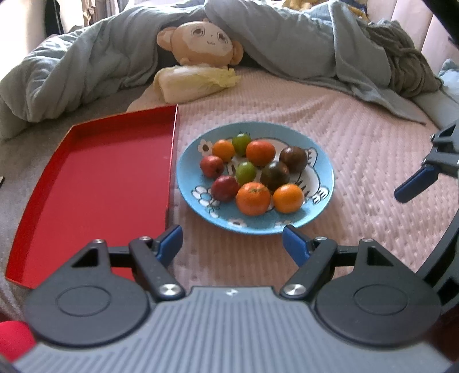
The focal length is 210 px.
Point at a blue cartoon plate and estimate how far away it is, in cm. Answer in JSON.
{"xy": [316, 180], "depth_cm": 26.8}
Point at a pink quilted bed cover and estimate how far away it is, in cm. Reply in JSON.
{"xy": [373, 149], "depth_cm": 32.2}
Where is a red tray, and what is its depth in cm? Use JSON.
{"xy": [104, 184], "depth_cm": 27.5}
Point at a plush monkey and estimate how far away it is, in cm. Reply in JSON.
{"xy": [195, 43], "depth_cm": 44.7}
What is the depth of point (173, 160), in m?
0.269
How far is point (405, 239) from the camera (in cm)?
20.4
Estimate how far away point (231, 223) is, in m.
0.226
